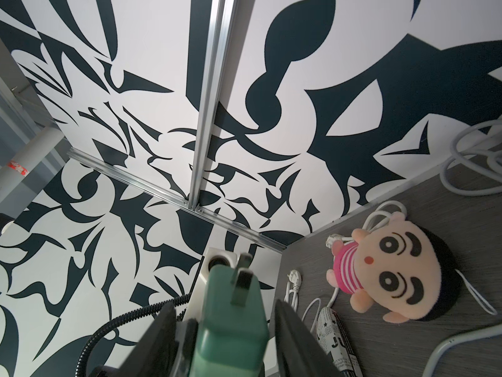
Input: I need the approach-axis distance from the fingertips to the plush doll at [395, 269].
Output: In the pointing direction, the distance still to close between the jaws and the plush doll at [395, 269] is 13.1 centimetres.
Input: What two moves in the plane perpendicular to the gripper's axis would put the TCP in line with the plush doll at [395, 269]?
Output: To line the gripper up with the plush doll at [395, 269] in its own frame, it should move 20.4 centimetres right and 10.8 centimetres down.
